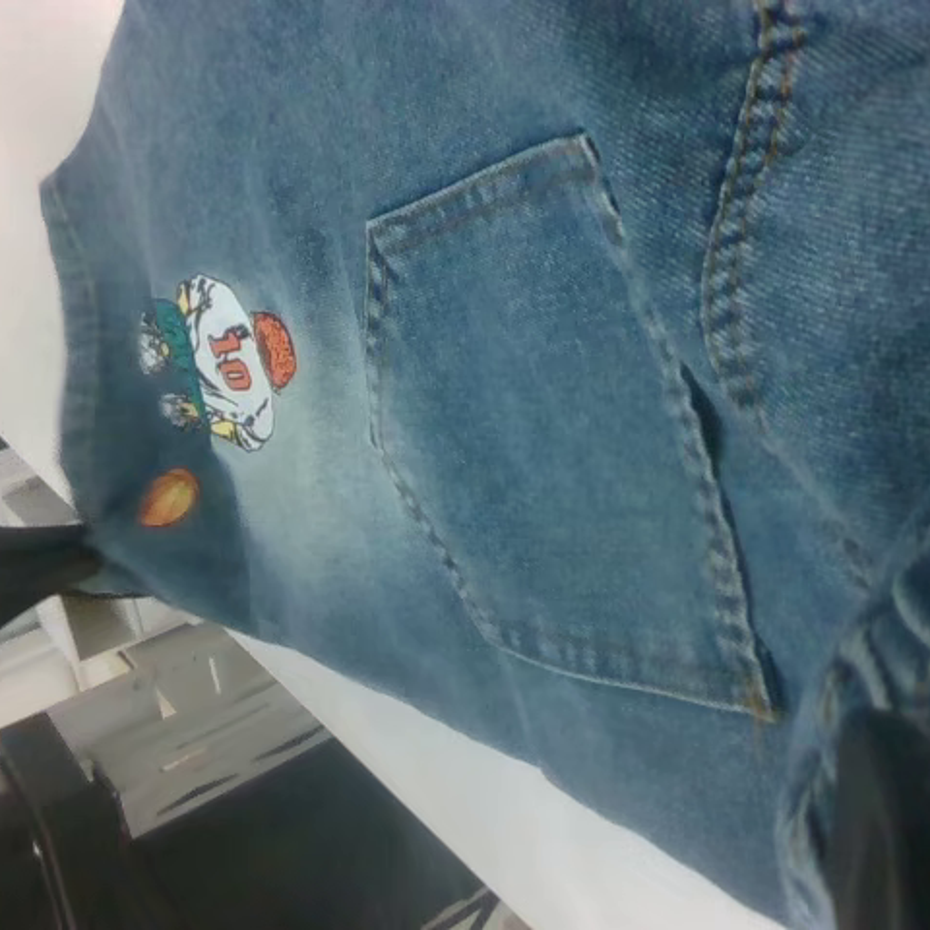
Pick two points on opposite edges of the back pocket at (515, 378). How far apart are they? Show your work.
Physical span ≈ 12.2 cm
Edge pixels: (442, 190), (636, 686)
Span in pixels = √((636 − 442)² + (686 − 190)²) = 533 px
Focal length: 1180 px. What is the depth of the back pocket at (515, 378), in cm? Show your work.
Depth = focal length × physical span ÷ span in pixels = 1180 × 12.2 ÷ 533 = 27.0 cm
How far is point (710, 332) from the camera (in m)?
0.20
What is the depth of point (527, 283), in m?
0.25
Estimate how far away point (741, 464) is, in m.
0.22
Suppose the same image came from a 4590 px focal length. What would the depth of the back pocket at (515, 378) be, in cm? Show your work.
Depth = focal length × physical span ÷ span in pixels = 4590 × 12.2 ÷ 533 = 105.1 cm
